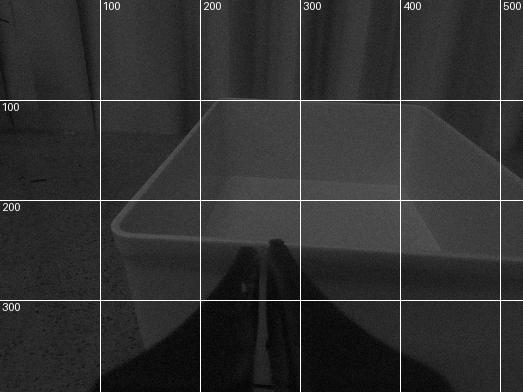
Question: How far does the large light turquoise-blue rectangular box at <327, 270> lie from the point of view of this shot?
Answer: 18.8 cm

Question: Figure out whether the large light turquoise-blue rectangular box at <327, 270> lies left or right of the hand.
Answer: right

